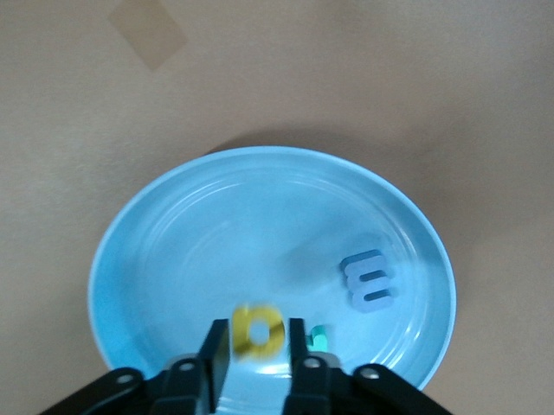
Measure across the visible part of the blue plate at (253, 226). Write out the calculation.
Physical span ≈ 17.9 cm
Edges: (95, 256), (452, 271)
Span in the image = √((452 - 95)² + (271 - 256)²) = 357 px
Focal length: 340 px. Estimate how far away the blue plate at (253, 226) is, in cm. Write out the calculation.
Distance from the camera = focal length · physical span / span in the image = 340 · 17.9 / 357 = 17.0 cm
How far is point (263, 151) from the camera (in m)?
0.149
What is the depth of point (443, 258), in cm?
16.7
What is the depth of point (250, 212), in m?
0.179
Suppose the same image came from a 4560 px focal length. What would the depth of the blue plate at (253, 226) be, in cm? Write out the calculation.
Distance from the camera = focal length · physical span / span in the image = 4560 · 17.9 / 357 = 228.6 cm
